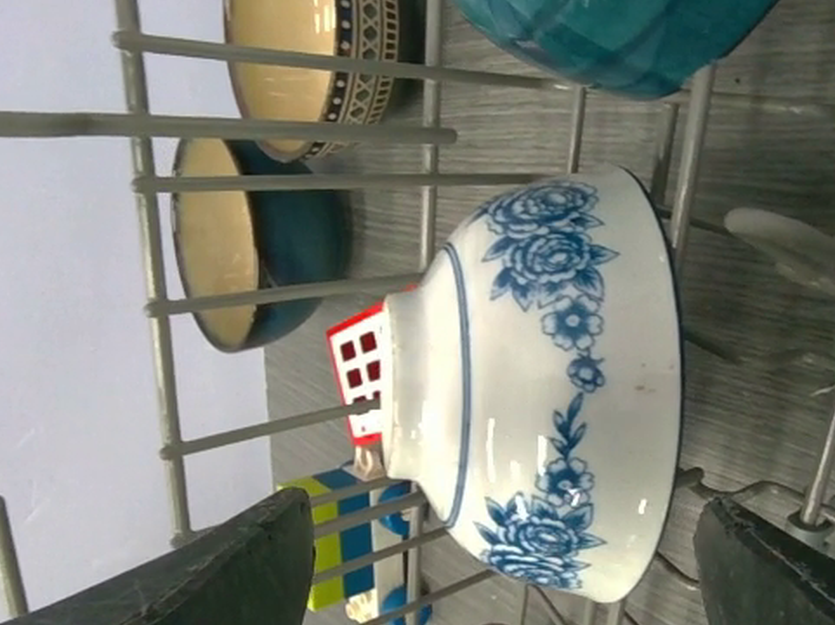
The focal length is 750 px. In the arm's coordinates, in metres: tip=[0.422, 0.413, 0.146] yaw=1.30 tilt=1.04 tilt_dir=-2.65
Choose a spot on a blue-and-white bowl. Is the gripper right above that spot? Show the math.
Blue-and-white bowl: pixel (556, 384)
Where the gripper would land: (566, 493)
Gap right in the image ~ -0.001 m
Gap up in the image ~ 0.023 m
Image right, in the arm's axes = (cos(yaw), sin(yaw)) = (cos(1.30), sin(1.30)) = (0.267, 0.964)
Image up, in the arm's axes = (-sin(yaw), cos(yaw)) = (-0.964, 0.267)
Move = gap right * image right + gap up * image up = -0.001 * (0.267, 0.964) + 0.023 * (-0.964, 0.267) = (-0.022, 0.005) m
Target = tip + move = (0.422, 0.413) + (-0.022, 0.005) = (0.400, 0.418) m
Distance to move = sqrt((-0.022)**2 + 0.005**2) = 0.023 m
Lined up (within 0.02 m)? 0.023 >= 0.02, so no
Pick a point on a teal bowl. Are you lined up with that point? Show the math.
Teal bowl: pixel (617, 28)
Where the gripper would land: (566, 493)
Gap right in the image ~ 0.008 m
Gap up in the image ~ 0.090 m
Image right, in the arm's axes = (cos(yaw), sin(yaw)) = (cos(1.30), sin(1.30)) = (0.267, 0.964)
Image up, in the arm's axes = (-sin(yaw), cos(yaw)) = (-0.964, 0.267)
Move = gap right * image right + gap up * image up = 0.008 * (0.267, 0.964) + 0.090 * (-0.964, 0.267) = (-0.085, 0.032) m
Target = tip + move = (0.422, 0.413) + (-0.085, 0.032) = (0.337, 0.445) m
Distance to move = sqrt((-0.085)**2 + 0.032**2) = 0.091 m
Lined up (within 0.02 m)? 0.091 >= 0.02, so no
